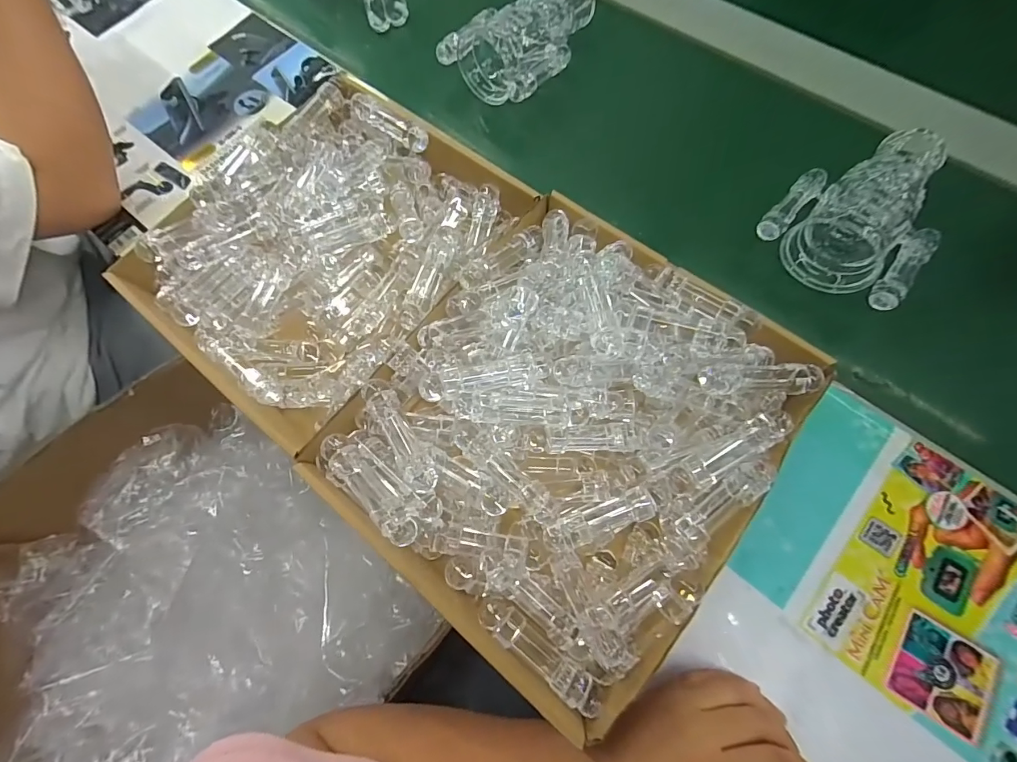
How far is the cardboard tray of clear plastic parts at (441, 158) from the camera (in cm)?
39.7
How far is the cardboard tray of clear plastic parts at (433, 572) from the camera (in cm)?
33.6
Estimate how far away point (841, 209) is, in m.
0.370
